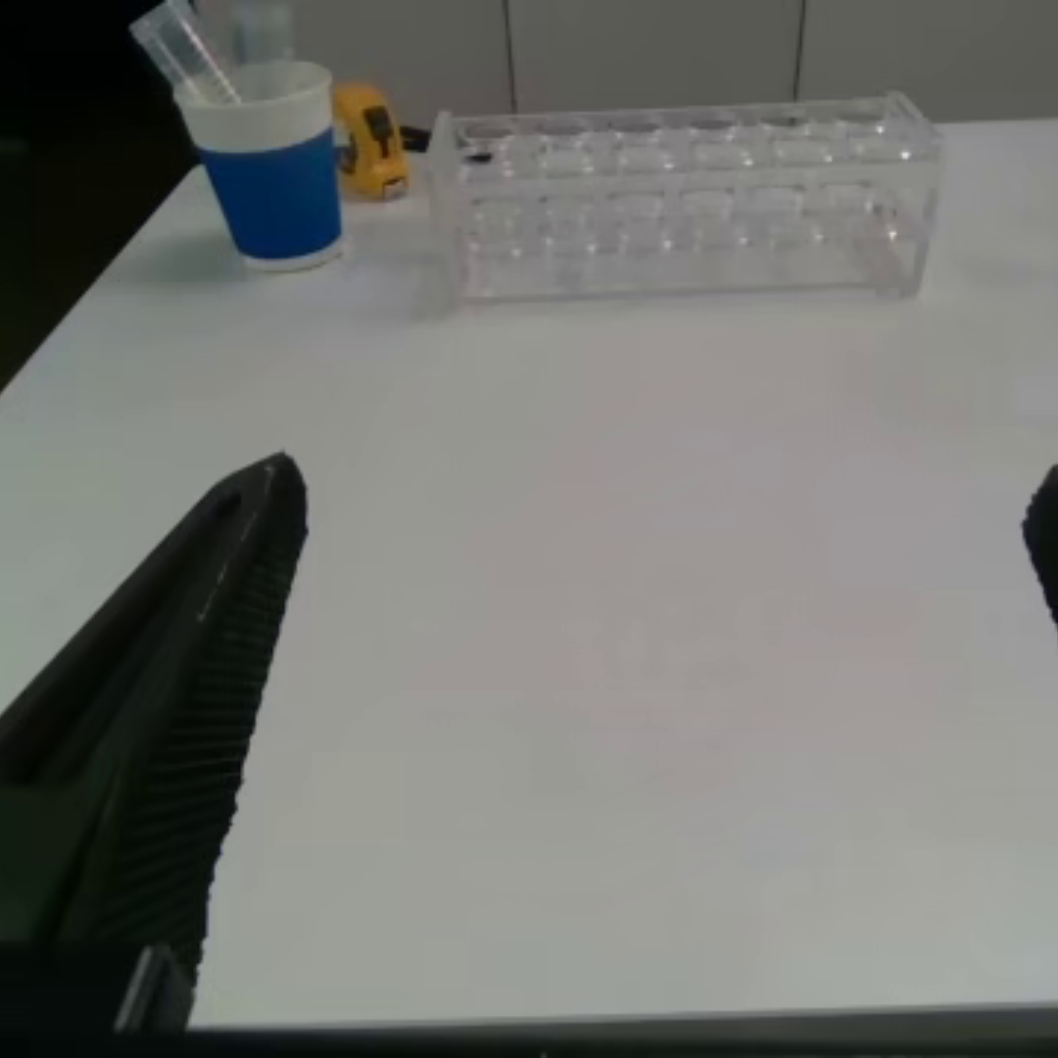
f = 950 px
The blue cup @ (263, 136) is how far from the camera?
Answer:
Somewhere near 466 mm.
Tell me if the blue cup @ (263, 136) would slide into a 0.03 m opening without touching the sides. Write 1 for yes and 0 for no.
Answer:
0
